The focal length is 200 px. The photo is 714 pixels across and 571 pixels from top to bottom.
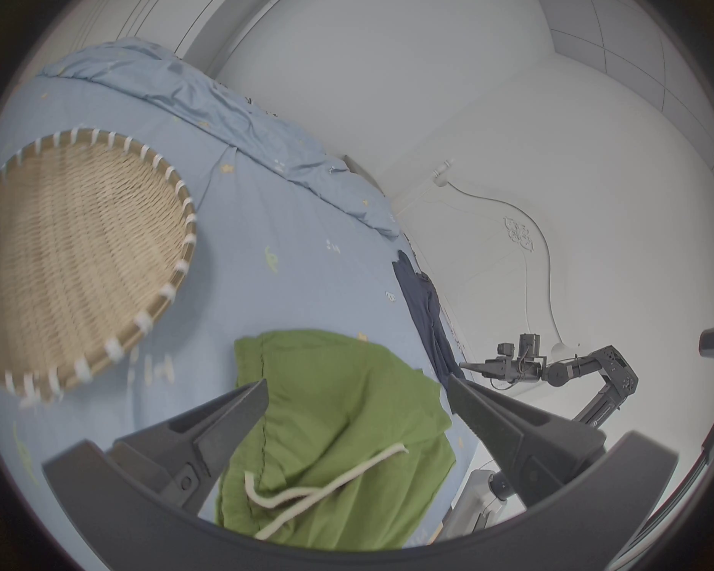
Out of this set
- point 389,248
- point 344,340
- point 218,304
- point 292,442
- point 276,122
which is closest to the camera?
point 292,442

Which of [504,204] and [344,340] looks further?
[504,204]

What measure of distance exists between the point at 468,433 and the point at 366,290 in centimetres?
57.5

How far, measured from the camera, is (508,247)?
2.735ft

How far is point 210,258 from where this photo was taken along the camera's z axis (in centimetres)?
22.5

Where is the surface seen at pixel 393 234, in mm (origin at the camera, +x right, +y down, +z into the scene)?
(172, -240, 909)

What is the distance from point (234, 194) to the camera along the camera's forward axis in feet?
1.028

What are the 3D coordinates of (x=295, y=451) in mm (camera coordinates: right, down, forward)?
(-58, 158, 150)

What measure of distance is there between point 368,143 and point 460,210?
0.977m

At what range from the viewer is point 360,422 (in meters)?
0.207

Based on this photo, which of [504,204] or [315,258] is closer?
[315,258]

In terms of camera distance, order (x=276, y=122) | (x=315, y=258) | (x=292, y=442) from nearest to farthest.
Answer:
1. (x=292, y=442)
2. (x=315, y=258)
3. (x=276, y=122)

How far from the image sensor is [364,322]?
41.6 centimetres

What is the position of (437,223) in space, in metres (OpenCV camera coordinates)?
(0.495, -0.383, 1.137)

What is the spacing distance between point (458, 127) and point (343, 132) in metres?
0.908

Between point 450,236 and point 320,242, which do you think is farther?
point 450,236

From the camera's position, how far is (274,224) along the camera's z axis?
14.25 inches

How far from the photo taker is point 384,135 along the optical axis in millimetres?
1393

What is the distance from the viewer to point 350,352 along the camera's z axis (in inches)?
12.21

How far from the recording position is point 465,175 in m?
1.066

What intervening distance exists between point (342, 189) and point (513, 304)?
906 millimetres

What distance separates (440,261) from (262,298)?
1032mm

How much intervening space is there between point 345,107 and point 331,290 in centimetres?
150.0
